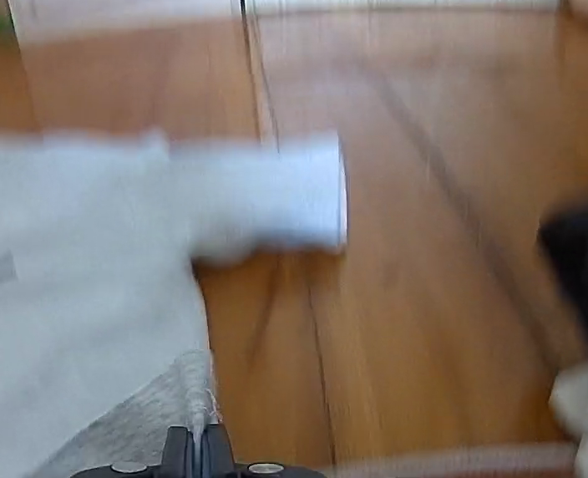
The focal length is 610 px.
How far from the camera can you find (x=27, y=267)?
0.42 metres

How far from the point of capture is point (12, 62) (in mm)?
957

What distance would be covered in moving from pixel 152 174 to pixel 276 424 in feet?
0.99

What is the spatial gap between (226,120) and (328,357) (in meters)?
0.37

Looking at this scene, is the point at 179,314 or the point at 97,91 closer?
the point at 179,314

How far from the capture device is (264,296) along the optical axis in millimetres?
400

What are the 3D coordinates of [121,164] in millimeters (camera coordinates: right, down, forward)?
(-157, -71, 565)

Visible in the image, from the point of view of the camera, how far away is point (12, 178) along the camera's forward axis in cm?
56.1

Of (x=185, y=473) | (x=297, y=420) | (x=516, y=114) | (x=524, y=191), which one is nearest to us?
(x=185, y=473)

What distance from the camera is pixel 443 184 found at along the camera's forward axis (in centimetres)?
52.6

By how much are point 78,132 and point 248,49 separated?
1.070 ft

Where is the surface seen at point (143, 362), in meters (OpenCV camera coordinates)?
(-0.082, 0.068, 0.334)

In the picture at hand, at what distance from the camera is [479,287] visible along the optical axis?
405mm

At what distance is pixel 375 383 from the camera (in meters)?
0.33

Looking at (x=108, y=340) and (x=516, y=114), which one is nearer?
(x=108, y=340)

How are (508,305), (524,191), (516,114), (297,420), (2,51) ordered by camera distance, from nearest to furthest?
(297,420), (508,305), (524,191), (516,114), (2,51)

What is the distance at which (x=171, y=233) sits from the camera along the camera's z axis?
17.82 inches

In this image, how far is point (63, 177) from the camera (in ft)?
1.80

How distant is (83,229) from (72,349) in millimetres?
145

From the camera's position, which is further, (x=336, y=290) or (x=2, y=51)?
(x=2, y=51)

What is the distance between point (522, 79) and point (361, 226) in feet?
1.43

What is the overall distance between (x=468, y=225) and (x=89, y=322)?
28.5 centimetres

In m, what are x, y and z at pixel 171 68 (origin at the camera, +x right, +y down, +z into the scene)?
(-0.161, -0.235, 0.829)
